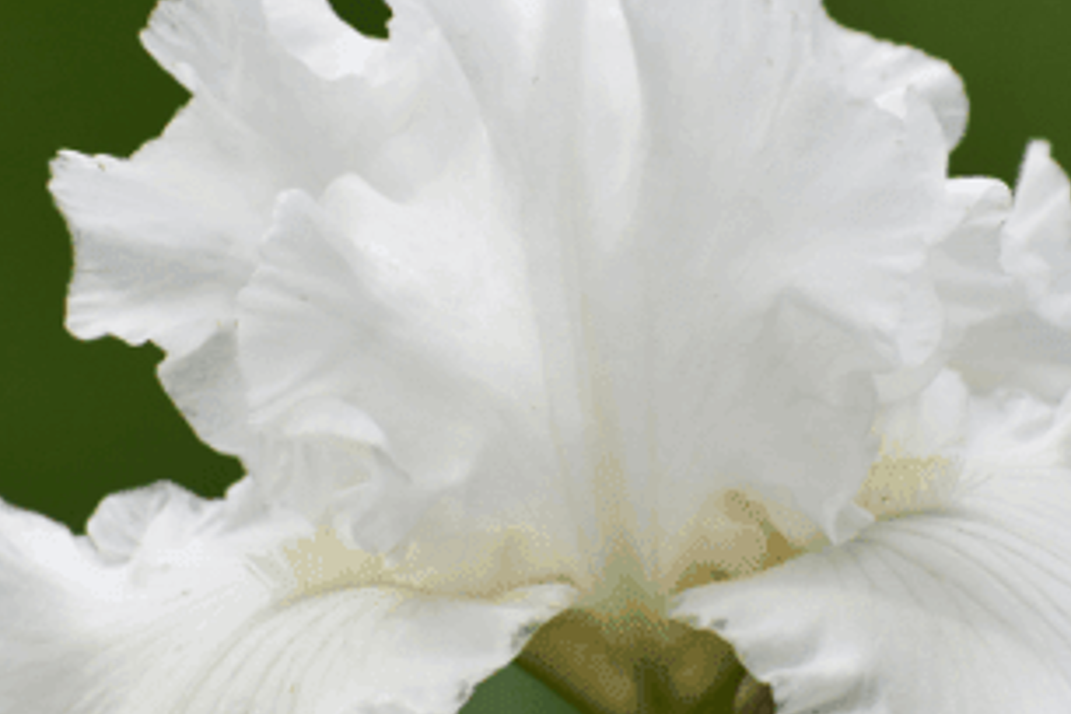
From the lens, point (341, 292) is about 275 mm away.
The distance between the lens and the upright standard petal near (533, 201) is 278 mm.
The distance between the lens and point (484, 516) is 283 mm.
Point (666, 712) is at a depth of 290 mm.
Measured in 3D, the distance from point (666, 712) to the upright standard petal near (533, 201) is 50 mm.
